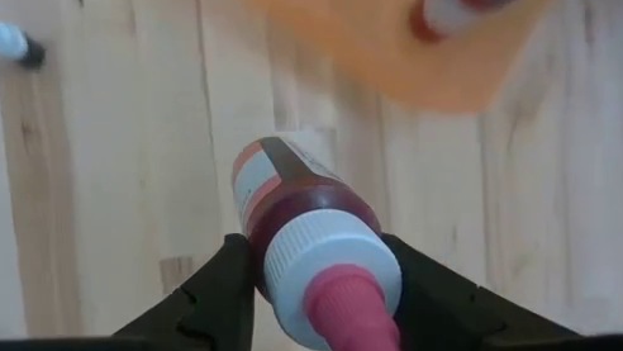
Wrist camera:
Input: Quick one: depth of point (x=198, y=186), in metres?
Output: approximately 0.274 m
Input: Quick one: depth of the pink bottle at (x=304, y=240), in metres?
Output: approximately 0.085 m
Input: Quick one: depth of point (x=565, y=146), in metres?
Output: approximately 0.340 m
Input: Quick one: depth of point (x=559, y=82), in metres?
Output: approximately 0.337 m
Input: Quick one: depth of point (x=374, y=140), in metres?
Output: approximately 0.303 m
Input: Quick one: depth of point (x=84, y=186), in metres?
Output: approximately 0.256 m
